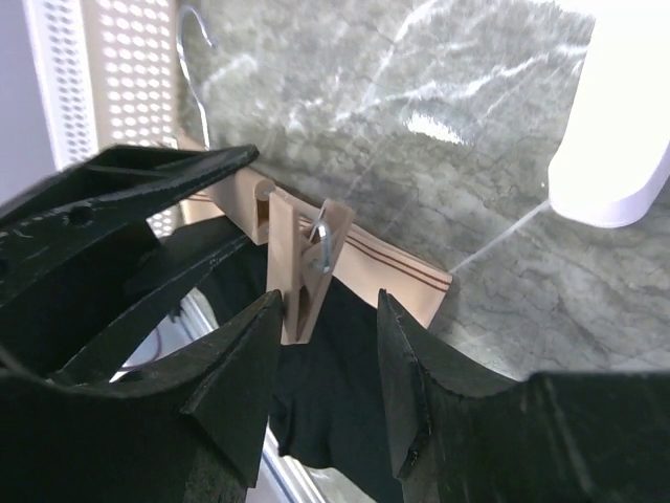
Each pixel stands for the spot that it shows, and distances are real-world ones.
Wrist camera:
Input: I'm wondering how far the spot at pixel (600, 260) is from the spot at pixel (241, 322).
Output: 133 millimeters
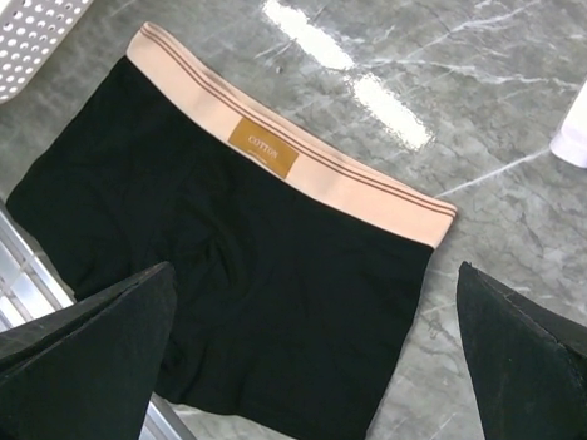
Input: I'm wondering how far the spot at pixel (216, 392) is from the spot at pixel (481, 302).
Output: 308 millimeters
